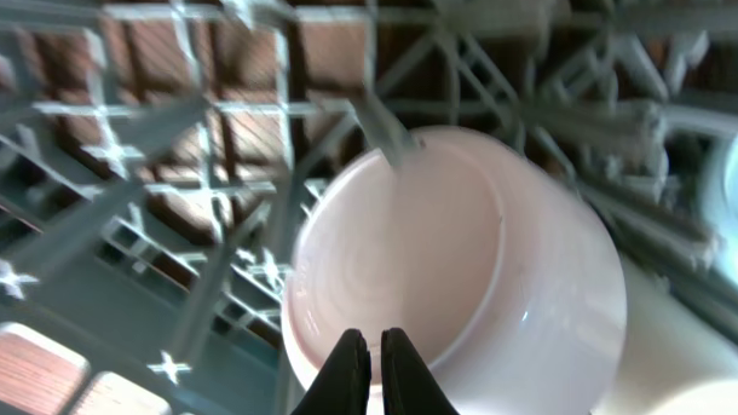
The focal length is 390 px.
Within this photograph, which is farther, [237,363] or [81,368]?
[237,363]

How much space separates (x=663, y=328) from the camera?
0.530 ft

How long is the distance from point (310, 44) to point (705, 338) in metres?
0.205

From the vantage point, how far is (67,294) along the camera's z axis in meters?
0.170

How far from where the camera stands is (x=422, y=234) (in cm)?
11.8

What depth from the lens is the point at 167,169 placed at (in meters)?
0.191

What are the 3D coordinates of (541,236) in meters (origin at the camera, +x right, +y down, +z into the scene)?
(0.044, 0.007, 0.101)

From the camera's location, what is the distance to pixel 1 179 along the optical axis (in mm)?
176

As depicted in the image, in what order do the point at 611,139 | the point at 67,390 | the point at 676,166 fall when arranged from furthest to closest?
the point at 67,390 > the point at 676,166 > the point at 611,139

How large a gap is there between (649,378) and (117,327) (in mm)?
226

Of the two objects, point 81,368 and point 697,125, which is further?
point 697,125

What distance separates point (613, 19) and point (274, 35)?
0.150m

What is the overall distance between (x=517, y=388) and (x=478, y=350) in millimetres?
14

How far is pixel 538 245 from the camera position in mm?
100

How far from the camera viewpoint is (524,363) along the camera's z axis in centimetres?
9.6

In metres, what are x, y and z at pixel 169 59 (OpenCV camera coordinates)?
(-0.089, -0.066, 0.174)

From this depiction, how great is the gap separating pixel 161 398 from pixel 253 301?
0.199 ft

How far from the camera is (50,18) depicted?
0.141 metres

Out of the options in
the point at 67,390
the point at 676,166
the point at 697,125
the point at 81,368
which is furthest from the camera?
the point at 67,390

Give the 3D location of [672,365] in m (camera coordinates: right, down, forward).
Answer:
(0.116, 0.061, 0.150)

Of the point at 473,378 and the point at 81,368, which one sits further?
the point at 81,368

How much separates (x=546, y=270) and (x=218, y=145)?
0.156 metres

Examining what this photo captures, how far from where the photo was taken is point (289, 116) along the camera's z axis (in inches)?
7.25
